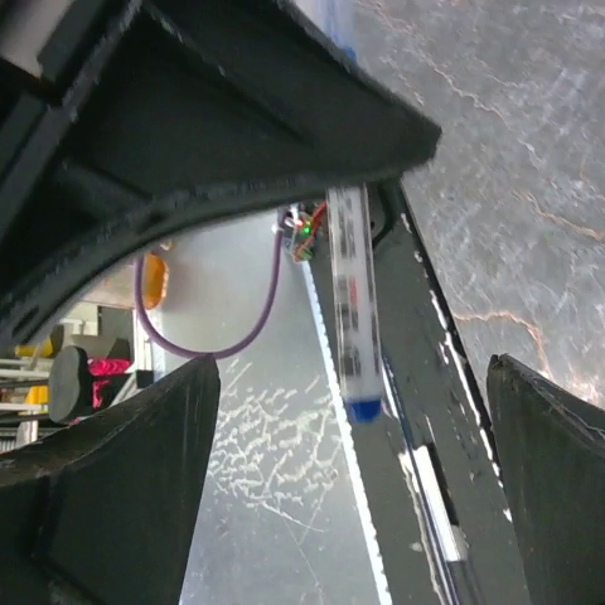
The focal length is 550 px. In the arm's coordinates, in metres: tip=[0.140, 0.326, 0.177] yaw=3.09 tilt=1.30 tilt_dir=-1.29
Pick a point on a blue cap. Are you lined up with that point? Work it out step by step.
Blue cap: at (363, 410)
Spot straight below the gripper: (353, 365)
Gap right in the image ≈ 0.000 m
Gap up in the image ≈ -0.012 m
Image right, in the arm's axes = (cos(yaw), sin(yaw)) = (cos(3.09), sin(3.09)) = (-0.999, 0.052)
Image up, in the arm's axes = (-sin(yaw), cos(yaw)) = (-0.052, -0.999)
Move = gap right × image right + gap up × image up = 0.000 × (-0.999, 0.052) + (-0.012) × (-0.052, -0.999) = (0.001, 0.012) m
New position = tip + move = (0.140, 0.326) + (0.001, 0.012) = (0.141, 0.338) m
Distance to move = √(0.001² + 0.012²) = 0.012 m
Lined up (within 0.02 m)? 0.012 < 0.02, so yes
